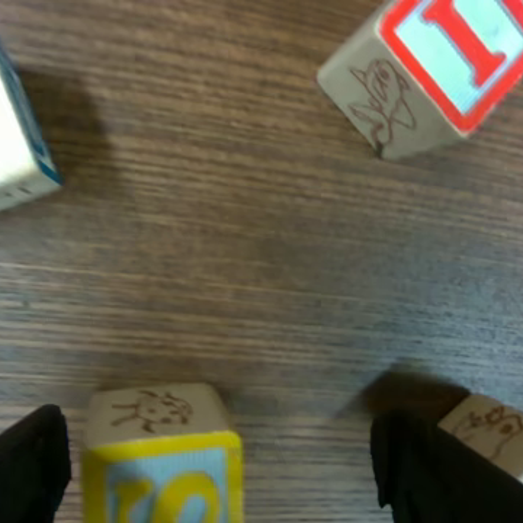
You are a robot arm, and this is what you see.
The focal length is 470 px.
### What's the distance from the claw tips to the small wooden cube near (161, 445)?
1.4 cm

